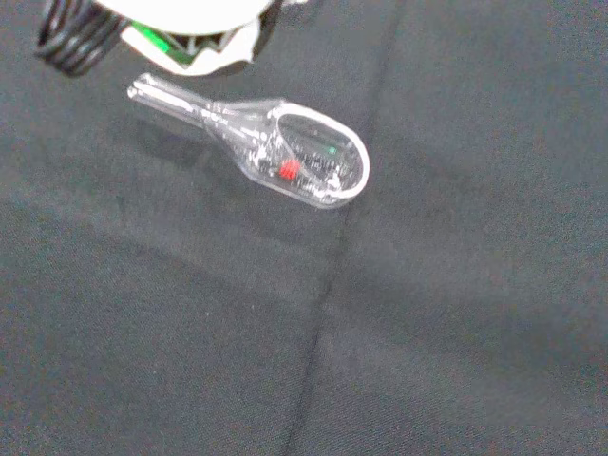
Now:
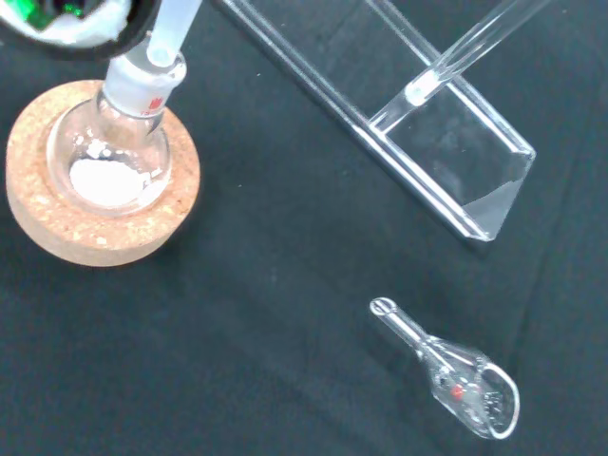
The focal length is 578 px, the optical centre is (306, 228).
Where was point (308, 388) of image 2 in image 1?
[57, 203]
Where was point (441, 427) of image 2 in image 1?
[273, 215]
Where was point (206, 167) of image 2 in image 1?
out of view
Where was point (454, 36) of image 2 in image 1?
out of view
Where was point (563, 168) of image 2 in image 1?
out of view
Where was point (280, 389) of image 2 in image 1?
[13, 210]
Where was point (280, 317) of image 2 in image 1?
[4, 134]
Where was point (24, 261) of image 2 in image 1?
out of view
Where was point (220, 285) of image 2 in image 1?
out of view
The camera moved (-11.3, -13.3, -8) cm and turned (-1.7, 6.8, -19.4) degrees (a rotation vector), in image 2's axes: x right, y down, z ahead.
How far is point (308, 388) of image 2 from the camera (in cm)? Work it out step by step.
Match in image 1: (57, 203)
Lens distortion: small
With the camera's turn undone = (57, 203) rotated by (1.7, -6.8, 19.4) degrees = (-2, 86)
Disparity in x = -2 − 308 = -310 px
Pixels from centre = -2 − 306 = -308 px
Depth = (focal length × move right − pixels from centre × move ahead) ÷ disparity = (578 × (-11.3) − (-308) × (-8)) ÷ (-310) = (-6531.4 − 2464) ÷ (-310) = -8995.4 ÷ (-310) = 29.0 cm
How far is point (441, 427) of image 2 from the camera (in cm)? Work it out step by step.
Match in image 1: (273, 215)
Lens distortion: small
With the camera's turn undone = (273, 215) rotated by (1.7, -6.8, 19.4) degrees = (214, 176)
Disparity in y = 176 − 427 = -251 px
Pixels from centre = 176 − 228 = -52 px
Depth = (focal length × move down − pixels from centre × move ahead) ÷ disparity = (578 × (-13.3) − (-52) × (-8)) ÷ (-251) = (-7687.4 − 416) ÷ (-251) = -8103.4 ÷ (-251) = 32.3 cm
